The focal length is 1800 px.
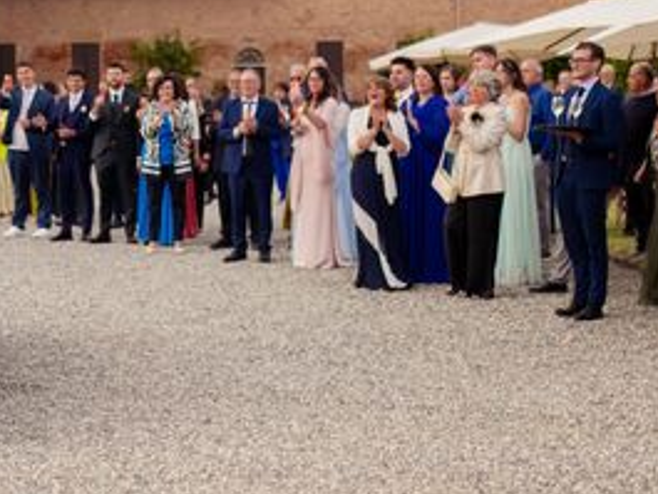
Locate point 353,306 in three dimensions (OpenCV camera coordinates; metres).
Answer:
(0.19, 0.45, 13.64)

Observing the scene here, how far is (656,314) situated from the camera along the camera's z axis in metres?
13.0

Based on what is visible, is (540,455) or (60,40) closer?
(540,455)

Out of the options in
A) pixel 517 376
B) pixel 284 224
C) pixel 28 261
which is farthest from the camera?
pixel 284 224

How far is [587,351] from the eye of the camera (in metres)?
11.1

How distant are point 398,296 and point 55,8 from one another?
124 feet

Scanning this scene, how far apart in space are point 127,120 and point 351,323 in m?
7.60

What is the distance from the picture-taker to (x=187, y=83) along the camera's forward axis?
66.7ft

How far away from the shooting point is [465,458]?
7.70 meters

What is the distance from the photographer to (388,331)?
39.7 ft

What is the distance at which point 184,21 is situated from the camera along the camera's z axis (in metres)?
51.0

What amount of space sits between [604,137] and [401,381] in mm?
3481

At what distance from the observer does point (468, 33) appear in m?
28.3

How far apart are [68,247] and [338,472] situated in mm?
11992

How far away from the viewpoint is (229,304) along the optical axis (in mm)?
13683

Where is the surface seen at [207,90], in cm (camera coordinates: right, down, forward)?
(-346, -444, 5091)

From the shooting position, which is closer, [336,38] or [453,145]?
[453,145]

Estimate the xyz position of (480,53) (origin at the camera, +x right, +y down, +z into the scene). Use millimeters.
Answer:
(1289, -1645, 15207)

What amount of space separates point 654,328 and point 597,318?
2.07ft

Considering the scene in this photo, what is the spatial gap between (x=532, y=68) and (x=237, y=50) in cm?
3496

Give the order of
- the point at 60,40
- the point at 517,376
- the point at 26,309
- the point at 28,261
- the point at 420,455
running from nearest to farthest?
1. the point at 420,455
2. the point at 517,376
3. the point at 26,309
4. the point at 28,261
5. the point at 60,40

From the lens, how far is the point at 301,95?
59.0 ft

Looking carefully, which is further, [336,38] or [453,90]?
[336,38]
